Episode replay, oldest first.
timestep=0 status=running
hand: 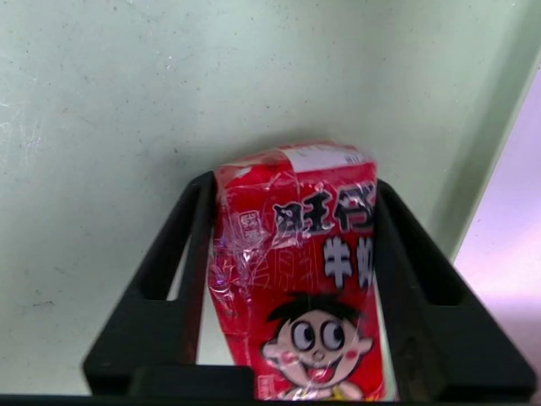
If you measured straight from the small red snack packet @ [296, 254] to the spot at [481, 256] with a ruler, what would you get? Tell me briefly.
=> approx 9.9 cm
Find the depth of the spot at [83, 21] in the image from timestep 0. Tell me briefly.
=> Maybe 8.7 cm.
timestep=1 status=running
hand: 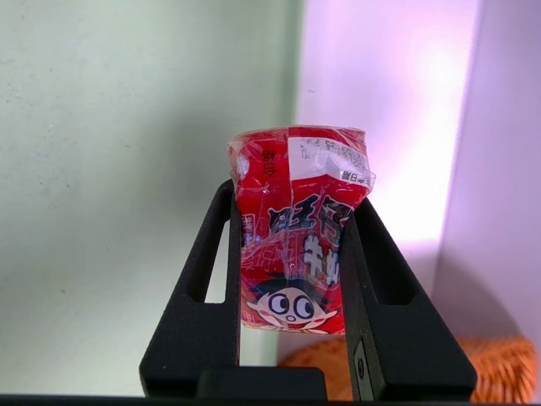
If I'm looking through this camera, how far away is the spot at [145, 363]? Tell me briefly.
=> 6.2 cm, roughly.
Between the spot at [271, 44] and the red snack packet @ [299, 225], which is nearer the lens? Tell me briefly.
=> It looks like the red snack packet @ [299, 225] is nearer.
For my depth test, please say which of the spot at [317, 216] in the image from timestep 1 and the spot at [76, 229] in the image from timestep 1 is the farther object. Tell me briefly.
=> The spot at [76, 229] in the image from timestep 1 is the farther one.
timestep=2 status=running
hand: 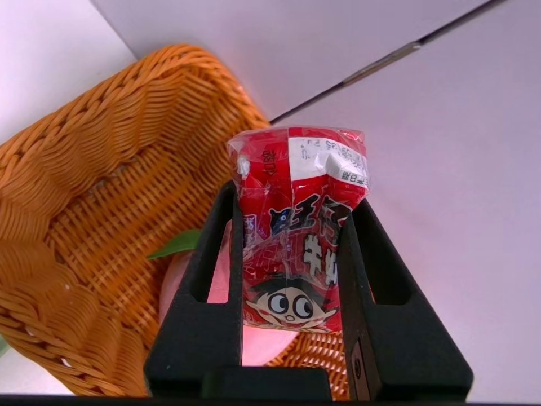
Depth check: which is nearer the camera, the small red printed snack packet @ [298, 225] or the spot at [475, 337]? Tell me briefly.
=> The closer one is the small red printed snack packet @ [298, 225].
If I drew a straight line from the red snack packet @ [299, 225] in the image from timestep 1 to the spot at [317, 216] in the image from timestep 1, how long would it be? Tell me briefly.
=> My estimate is 0.6 cm.
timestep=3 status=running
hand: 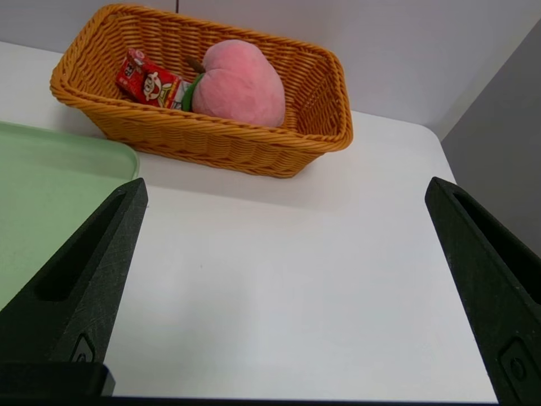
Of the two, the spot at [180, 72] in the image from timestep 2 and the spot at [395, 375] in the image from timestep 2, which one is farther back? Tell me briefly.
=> The spot at [180, 72] in the image from timestep 2, by depth.
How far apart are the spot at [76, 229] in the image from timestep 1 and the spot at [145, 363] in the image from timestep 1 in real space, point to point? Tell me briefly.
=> Roughly 13.1 cm.
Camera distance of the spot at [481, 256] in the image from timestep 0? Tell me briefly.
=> Roughly 16.1 cm.
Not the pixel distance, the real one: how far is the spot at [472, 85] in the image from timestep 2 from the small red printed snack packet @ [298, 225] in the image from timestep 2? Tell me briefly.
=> About 12.6 cm.
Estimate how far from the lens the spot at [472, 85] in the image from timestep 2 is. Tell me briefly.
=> 17.4 cm.
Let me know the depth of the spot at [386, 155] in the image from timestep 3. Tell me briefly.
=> Roughly 50.4 cm from the viewpoint.
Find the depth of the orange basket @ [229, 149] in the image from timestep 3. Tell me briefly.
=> About 37.9 cm.
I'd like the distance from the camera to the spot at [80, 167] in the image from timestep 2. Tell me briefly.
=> I'd estimate 22.7 cm.
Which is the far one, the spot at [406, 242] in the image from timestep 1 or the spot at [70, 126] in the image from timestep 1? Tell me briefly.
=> It's the spot at [406, 242] in the image from timestep 1.
